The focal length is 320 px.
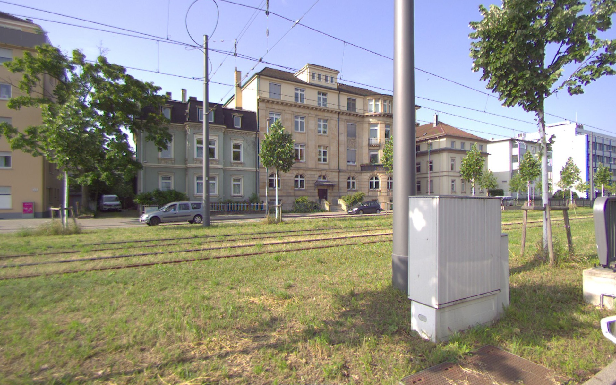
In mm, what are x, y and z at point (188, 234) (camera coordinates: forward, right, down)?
(12073, -4668, 1456)

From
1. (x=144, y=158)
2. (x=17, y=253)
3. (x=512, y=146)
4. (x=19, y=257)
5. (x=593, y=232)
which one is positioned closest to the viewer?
(x=593, y=232)

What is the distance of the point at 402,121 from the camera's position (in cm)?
477

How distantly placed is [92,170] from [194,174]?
30.8 feet

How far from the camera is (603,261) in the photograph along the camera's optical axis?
179 inches

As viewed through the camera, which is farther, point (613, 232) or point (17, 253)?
point (17, 253)

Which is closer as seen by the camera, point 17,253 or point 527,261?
point 527,261

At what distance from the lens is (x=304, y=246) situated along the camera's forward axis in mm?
8942

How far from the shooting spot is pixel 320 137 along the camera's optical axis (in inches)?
1714

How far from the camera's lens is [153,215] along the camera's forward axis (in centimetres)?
2160

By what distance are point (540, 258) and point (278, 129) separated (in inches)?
569

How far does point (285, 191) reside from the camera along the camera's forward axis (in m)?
40.7

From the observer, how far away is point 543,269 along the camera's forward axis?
18.8 ft

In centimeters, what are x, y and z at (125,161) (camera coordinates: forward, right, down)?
(2735, -1597, -275)

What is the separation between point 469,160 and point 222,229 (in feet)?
78.7

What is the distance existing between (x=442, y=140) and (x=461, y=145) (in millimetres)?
5581

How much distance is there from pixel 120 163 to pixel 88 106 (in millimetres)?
4834

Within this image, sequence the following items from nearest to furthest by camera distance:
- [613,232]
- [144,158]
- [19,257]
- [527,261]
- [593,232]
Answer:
[593,232]
[613,232]
[527,261]
[19,257]
[144,158]

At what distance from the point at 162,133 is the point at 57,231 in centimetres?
1650

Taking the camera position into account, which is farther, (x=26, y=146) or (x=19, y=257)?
(x=26, y=146)

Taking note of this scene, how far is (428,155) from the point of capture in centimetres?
5951

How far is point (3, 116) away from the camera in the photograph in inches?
1032

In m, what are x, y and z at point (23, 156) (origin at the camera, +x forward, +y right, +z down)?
(26.80, -24.31, -3.16)
